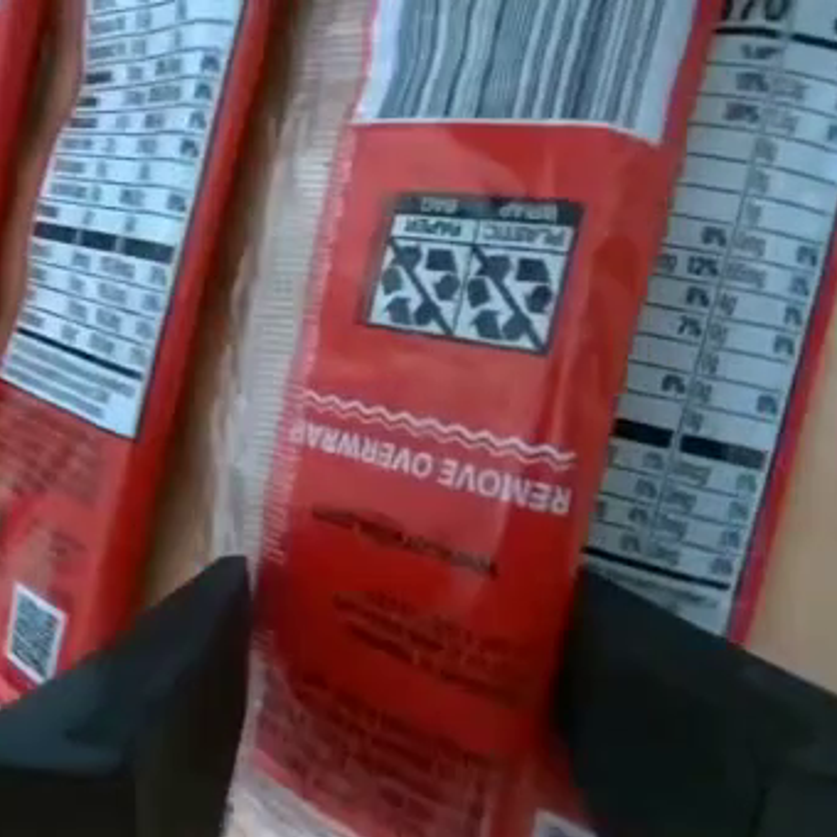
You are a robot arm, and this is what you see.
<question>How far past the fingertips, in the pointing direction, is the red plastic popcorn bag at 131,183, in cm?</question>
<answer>approx. 3 centimetres</answer>
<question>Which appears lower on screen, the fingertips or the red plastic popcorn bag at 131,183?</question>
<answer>the fingertips</answer>
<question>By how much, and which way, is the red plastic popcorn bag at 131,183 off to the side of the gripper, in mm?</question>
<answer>39 millimetres to the left</answer>
